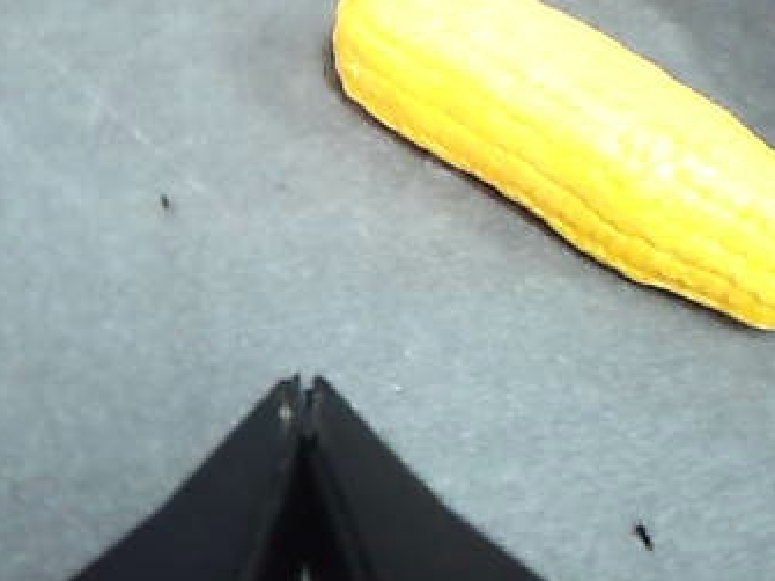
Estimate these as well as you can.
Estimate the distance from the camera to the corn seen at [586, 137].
The camera is 23.2 cm from the corn seen at [586, 137].
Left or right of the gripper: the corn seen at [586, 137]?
Right.
